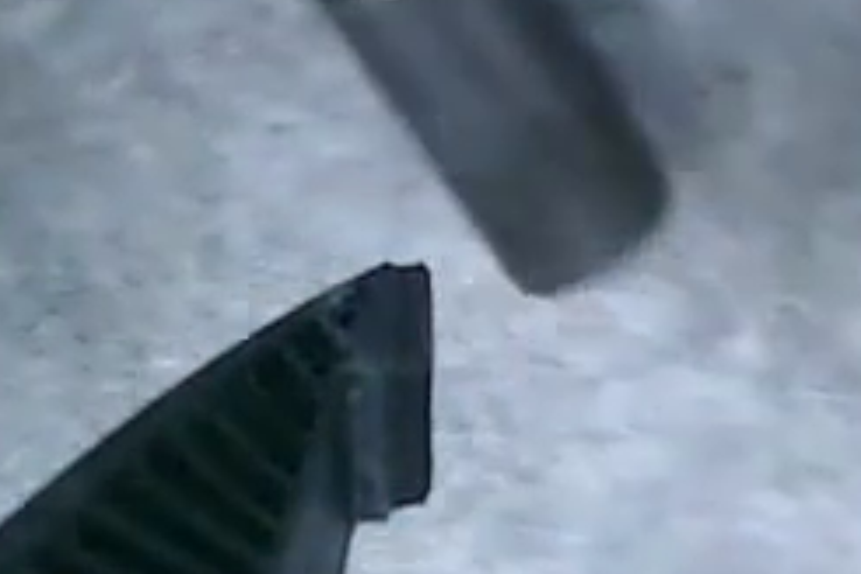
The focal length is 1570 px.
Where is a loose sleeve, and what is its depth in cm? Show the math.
Position in the image: (495, 78)
Edges: (417, 139), (584, 30)
Apparent span = sqrt((584 - 417)^2 + (139 - 30)^2) = 199 px
True span ≈ 1.7 cm
Depth = focal length * true span / apparent span = 1570 * 1.7 / 199 = 13.4 cm
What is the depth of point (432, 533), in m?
0.175
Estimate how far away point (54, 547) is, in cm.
9.5
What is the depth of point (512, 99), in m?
0.131
